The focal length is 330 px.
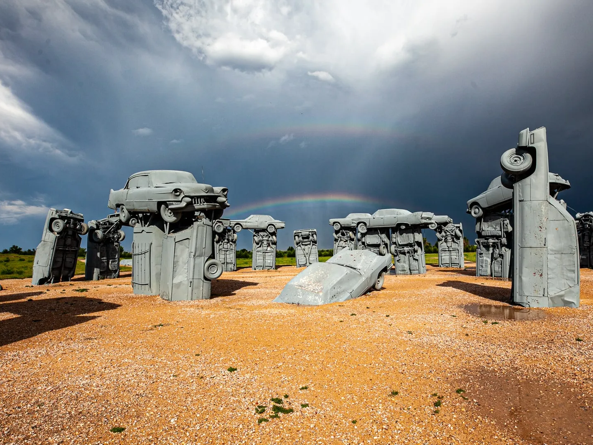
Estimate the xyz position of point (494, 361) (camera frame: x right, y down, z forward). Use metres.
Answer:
(3.92, 2.74, 6.19)

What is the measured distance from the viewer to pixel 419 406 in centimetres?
466

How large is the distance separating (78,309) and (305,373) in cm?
1027

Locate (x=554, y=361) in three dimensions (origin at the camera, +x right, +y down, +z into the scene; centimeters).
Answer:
(506, 272, 604)

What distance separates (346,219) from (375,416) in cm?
2843

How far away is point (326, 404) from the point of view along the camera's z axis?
4854 mm

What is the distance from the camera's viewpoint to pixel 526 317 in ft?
30.9

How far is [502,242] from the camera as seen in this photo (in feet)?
68.5

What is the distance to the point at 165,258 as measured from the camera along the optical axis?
15.0 meters

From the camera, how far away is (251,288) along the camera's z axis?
61.5ft

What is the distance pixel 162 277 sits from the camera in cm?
1498

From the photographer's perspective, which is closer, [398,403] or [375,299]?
[398,403]

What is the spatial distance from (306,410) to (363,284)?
10276 mm

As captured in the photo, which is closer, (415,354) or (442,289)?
(415,354)

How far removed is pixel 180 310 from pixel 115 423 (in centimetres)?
810

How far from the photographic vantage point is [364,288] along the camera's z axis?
14.7 metres

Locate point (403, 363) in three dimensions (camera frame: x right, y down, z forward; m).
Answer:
(2.10, 2.75, 6.26)

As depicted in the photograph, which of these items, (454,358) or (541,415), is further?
(454,358)

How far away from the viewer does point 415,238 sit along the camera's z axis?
2500 cm

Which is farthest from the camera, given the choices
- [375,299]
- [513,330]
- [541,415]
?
[375,299]

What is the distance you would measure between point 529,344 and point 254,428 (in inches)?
253

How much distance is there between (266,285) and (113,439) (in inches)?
628

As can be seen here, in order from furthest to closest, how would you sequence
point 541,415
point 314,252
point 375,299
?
point 314,252 → point 375,299 → point 541,415
